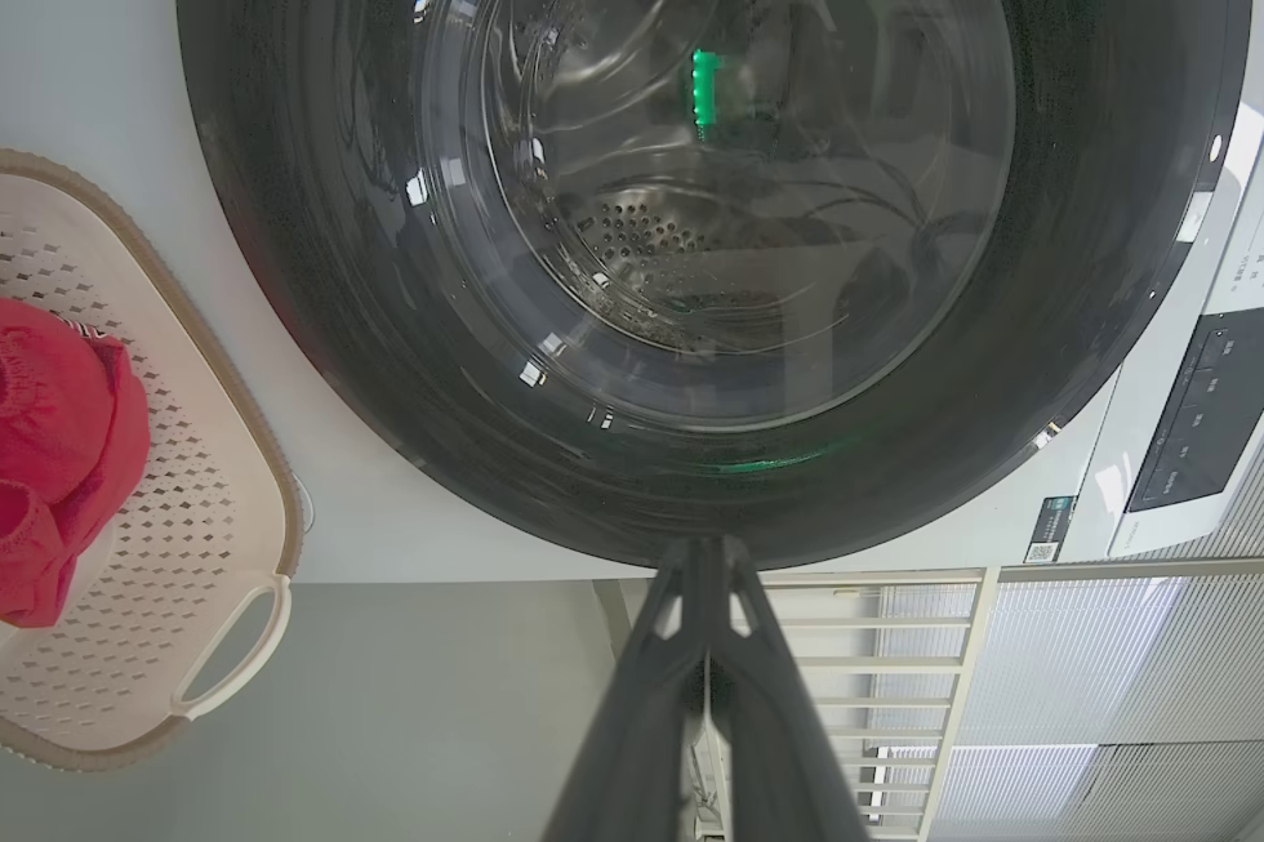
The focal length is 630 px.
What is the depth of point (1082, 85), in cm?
26.1
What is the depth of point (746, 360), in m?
0.406
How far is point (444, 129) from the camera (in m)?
0.336
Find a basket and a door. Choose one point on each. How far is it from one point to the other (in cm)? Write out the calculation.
Basket: pixel (201, 503), depth ≈ 41.6 cm
Door: pixel (306, 298), depth ≈ 32.8 cm
Gap in the image plane ≈ 17.5 cm
Depth gap = 41.6 - 32.8 = 8.8 cm
Straight-line distance = √(gap in the image plane² + depth gap²) = √(17.5² + 8.8²) = 19.6 cm
